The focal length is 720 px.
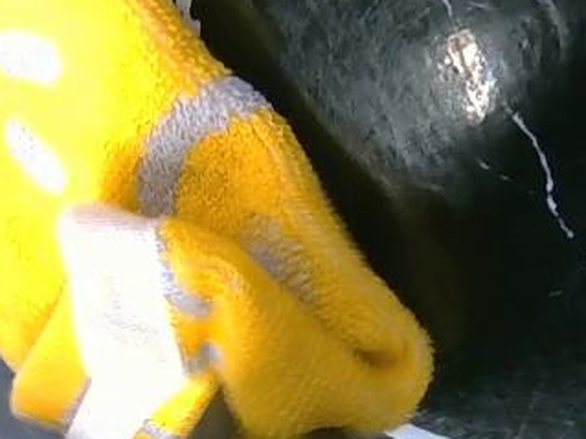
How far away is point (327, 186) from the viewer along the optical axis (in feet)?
0.403

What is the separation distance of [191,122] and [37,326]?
74 mm

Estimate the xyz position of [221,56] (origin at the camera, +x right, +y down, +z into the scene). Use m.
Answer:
(-0.012, -0.027, 0.123)

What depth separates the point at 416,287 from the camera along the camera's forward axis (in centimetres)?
12.2

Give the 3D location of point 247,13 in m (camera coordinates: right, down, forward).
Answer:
(-0.007, -0.032, 0.118)

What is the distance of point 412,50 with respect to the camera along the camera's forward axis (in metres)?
0.106

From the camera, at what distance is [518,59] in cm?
9.9

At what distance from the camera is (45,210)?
140mm

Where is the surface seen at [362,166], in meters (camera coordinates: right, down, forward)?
(0.011, -0.008, 0.118)

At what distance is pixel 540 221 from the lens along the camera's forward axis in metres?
0.106

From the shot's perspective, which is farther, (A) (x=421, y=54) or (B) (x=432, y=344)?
(B) (x=432, y=344)

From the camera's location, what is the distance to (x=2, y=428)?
0.234m

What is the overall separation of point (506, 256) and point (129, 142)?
0.063m

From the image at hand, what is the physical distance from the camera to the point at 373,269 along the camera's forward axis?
0.411 feet

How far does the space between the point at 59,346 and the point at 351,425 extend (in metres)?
0.071

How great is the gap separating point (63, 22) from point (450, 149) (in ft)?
0.210

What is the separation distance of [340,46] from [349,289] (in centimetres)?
3.6

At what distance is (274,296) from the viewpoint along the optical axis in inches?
4.18

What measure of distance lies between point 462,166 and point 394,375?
34 mm
